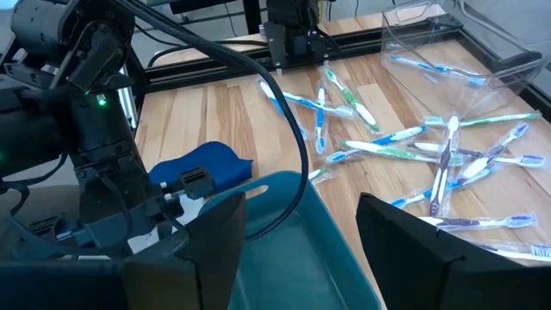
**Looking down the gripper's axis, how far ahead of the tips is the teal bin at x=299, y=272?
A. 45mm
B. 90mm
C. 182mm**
C

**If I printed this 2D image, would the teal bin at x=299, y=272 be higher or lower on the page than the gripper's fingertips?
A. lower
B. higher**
A

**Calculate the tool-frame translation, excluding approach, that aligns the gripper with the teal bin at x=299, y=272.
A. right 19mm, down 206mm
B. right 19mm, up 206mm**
A

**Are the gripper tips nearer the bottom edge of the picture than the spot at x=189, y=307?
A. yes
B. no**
B

